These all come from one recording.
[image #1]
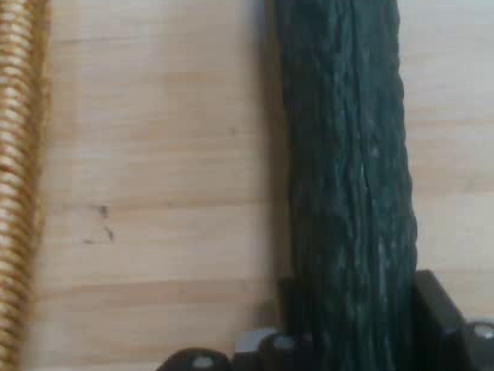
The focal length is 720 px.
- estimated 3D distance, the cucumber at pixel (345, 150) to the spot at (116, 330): 79 millimeters
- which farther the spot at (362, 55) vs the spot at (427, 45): The spot at (427, 45)
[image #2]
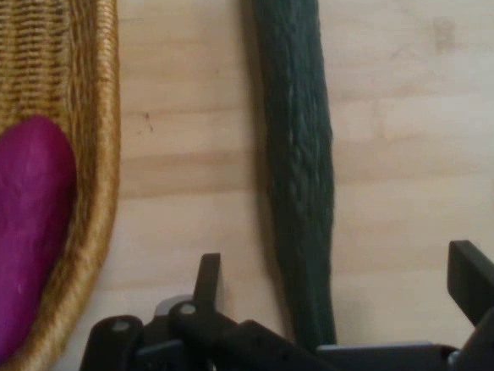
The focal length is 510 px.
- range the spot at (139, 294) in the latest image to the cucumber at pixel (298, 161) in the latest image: 104 millimeters
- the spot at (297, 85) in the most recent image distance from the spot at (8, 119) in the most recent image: 159 millimeters
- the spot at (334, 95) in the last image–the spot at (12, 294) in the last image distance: 187 millimeters
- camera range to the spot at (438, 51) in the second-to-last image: 212 millimeters
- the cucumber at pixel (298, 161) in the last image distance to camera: 249 millimeters
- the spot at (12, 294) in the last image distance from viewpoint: 235 millimeters
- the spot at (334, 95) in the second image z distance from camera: 275 millimeters
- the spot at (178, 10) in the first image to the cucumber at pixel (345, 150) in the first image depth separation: 51 millimeters
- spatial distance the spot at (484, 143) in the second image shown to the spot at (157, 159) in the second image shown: 171 millimeters
